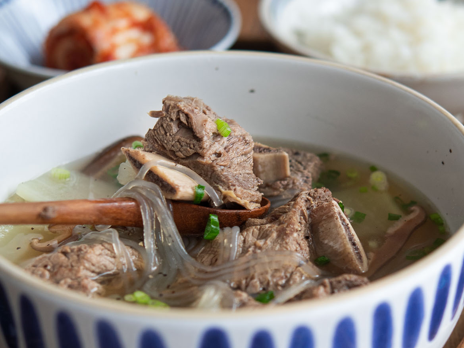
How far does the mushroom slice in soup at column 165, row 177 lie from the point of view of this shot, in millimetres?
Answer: 404mm.
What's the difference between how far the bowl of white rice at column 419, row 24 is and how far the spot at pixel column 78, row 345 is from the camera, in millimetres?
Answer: 273mm.
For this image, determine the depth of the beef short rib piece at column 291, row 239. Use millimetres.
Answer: 398mm.
